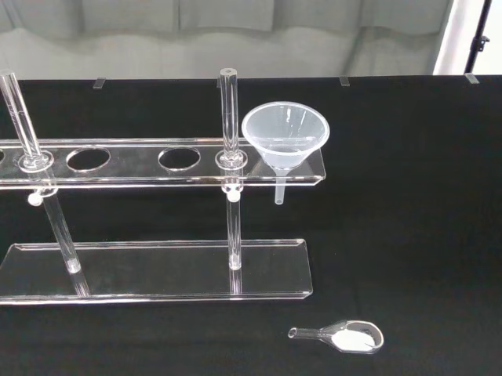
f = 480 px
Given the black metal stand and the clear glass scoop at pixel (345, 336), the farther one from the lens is the black metal stand.
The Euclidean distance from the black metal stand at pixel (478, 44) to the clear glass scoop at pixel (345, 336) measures 103.8 cm.
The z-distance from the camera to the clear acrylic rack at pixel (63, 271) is 63.2 cm.
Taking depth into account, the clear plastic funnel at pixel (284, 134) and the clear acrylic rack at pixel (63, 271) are 34.6 cm apart.
